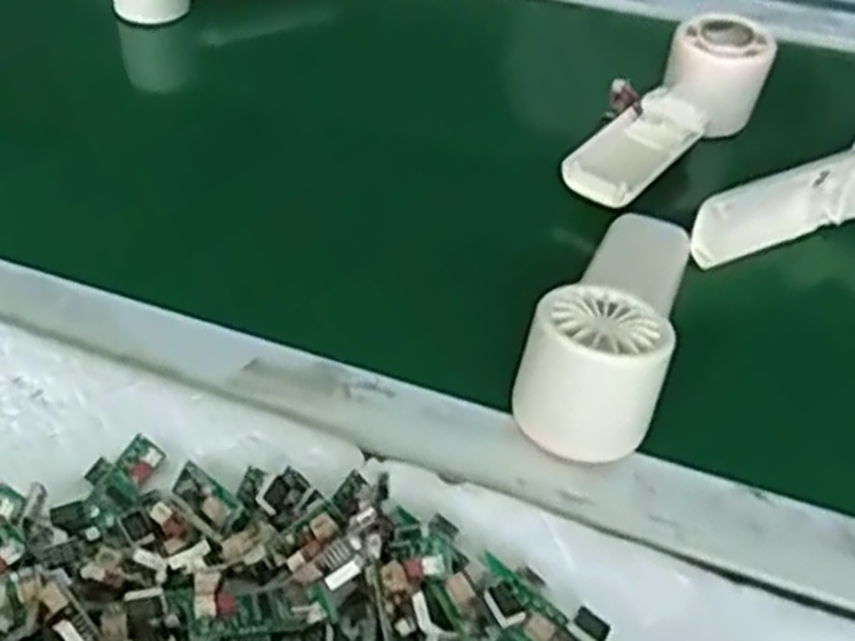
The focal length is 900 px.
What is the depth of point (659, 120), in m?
0.499
